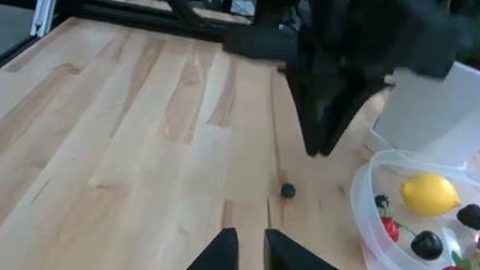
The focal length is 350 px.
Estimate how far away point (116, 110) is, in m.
0.432
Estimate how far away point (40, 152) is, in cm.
35.5
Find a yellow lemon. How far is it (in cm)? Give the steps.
Pixel: (428, 192)
Edge pixels: (407, 205), (451, 183)
Size in the image = √((451 - 407)² + (205 - 183)²) = 49 px
Real size ≈ 4.7 cm
Depth = focal length × real size / size in the image = 350 × 4.7 / 49 = 33.6 cm
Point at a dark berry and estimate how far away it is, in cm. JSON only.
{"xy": [426, 243], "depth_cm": 31.2}
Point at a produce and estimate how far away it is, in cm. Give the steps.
Pixel: (469, 215)
Edge pixels: (466, 206), (477, 229)
Size in the image = √((477 - 466)² + (229 - 206)²) = 25 px
Real size ≈ 2.5 cm
Depth = focal length × real size / size in the image = 350 × 2.5 / 25 = 35.0 cm
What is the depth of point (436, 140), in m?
0.388
